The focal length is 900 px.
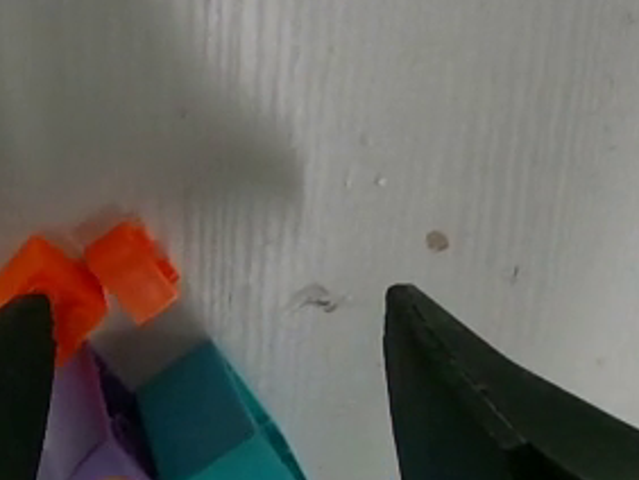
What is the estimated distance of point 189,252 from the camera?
168 millimetres

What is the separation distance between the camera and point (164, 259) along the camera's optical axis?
16.5 centimetres

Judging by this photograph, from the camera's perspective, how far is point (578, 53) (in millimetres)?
180

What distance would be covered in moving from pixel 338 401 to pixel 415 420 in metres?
0.077

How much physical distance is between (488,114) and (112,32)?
0.249 feet

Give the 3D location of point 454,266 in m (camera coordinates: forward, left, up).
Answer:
(0.192, -0.028, -0.005)

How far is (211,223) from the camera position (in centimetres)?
16.7

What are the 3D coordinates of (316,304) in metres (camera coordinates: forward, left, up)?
(0.184, 0.001, -0.013)

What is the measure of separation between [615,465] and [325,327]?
0.366 feet

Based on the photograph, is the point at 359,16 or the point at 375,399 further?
the point at 375,399

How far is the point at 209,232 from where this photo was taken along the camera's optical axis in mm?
168

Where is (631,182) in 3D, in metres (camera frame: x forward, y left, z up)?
(0.199, -0.067, 0.013)

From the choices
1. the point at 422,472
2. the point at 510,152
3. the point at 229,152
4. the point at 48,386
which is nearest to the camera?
the point at 422,472

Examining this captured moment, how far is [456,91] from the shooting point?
0.571 ft

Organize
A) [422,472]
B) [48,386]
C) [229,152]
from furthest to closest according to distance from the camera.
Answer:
1. [229,152]
2. [48,386]
3. [422,472]

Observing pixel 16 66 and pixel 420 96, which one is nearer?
pixel 16 66

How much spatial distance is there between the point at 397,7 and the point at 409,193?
38 mm

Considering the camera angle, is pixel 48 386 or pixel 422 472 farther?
pixel 48 386

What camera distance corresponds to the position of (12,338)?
0.121m

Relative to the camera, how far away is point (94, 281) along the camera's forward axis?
0.160 meters

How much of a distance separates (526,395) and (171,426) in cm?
8.3

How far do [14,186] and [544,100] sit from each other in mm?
104

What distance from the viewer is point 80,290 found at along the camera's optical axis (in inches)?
6.17
